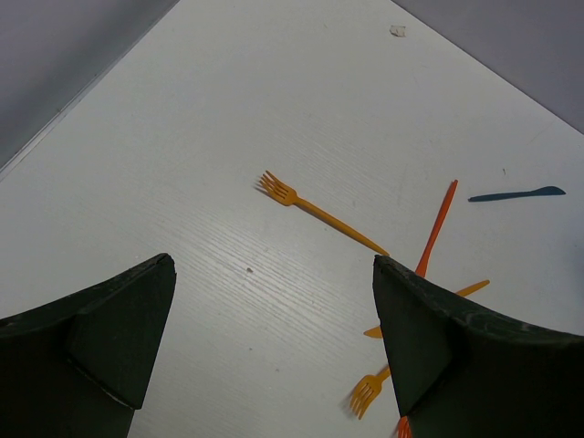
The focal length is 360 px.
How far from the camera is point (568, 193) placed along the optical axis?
544 mm

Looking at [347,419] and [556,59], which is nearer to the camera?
[347,419]

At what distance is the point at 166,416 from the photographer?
0.322 m

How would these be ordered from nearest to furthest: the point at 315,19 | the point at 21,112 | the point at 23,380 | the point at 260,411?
1. the point at 23,380
2. the point at 260,411
3. the point at 21,112
4. the point at 315,19

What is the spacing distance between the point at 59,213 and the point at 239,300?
7.70 inches

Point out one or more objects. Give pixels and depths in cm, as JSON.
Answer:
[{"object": "orange fork", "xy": [320, 212], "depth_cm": 41.9}]

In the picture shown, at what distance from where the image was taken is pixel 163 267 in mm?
137

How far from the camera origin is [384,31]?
1.768ft

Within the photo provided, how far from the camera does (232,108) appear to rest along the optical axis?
1.413ft

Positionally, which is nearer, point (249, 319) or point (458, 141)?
point (249, 319)

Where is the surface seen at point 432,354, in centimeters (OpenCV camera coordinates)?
(3.6, 3.2, 8.7)

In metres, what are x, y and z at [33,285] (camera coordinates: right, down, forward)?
(-0.230, 0.057, 0.324)

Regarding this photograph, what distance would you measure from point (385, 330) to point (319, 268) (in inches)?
10.73

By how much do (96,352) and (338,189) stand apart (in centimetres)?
37.3

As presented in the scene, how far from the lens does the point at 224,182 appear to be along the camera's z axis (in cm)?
40.1

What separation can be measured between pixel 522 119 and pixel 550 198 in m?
0.133

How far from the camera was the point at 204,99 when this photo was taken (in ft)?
1.392

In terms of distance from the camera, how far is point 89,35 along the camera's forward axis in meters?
0.406
